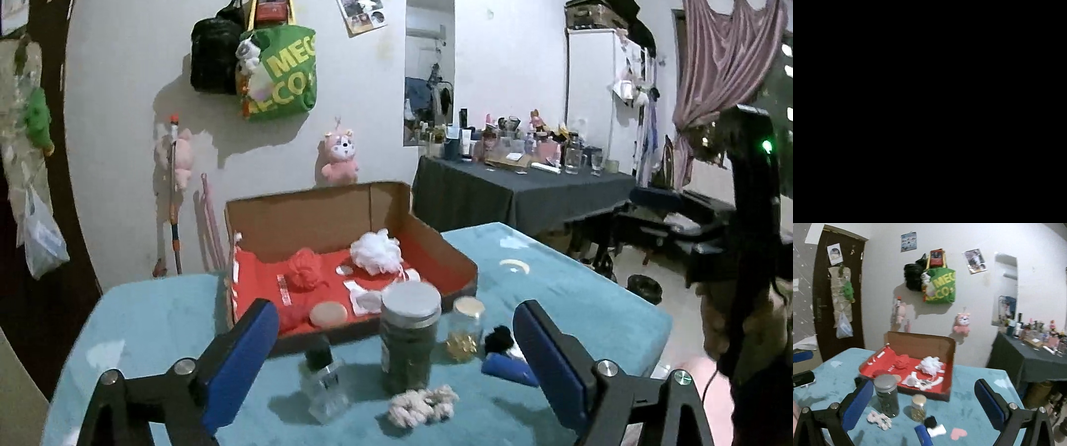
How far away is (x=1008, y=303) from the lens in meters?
1.142

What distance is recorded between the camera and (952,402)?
35.8 centimetres

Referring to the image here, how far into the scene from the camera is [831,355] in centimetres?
108.2

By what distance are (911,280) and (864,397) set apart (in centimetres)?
122.7

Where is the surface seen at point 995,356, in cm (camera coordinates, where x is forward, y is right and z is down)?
(119.1, 71.3, 22.1)

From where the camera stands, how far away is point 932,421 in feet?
0.815

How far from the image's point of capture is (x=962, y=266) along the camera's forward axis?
115.5 cm

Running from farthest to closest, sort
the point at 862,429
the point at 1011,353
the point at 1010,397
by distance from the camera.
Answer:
the point at 1011,353 → the point at 1010,397 → the point at 862,429

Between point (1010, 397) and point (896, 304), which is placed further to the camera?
point (896, 304)

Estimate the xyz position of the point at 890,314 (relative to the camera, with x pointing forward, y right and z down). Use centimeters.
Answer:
(150.0, -49.9, -25.9)

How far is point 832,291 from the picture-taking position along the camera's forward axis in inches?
38.84

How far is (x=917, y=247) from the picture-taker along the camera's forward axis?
46.88 inches

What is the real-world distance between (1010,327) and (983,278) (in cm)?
58.1

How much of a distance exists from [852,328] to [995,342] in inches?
71.61

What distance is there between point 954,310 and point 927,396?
109.3 centimetres

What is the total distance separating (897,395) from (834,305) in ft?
4.432

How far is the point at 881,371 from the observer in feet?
1.460

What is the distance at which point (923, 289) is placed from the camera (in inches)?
46.18

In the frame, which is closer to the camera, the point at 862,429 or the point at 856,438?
the point at 856,438

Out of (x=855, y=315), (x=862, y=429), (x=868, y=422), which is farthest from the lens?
(x=855, y=315)

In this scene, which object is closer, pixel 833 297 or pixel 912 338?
pixel 912 338

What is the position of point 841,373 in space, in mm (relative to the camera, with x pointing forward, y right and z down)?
(438, -407, 172)

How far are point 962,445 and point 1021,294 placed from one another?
4.898 ft
